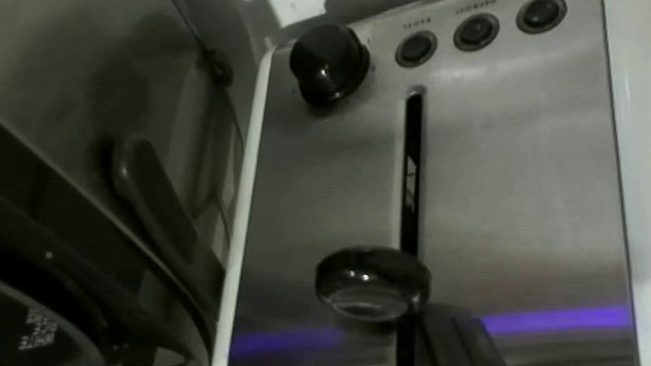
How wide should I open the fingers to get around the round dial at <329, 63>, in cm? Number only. 2.7
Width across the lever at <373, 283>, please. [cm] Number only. 3.2
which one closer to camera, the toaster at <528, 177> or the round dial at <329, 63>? toaster
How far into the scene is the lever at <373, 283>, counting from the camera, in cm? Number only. 19.6
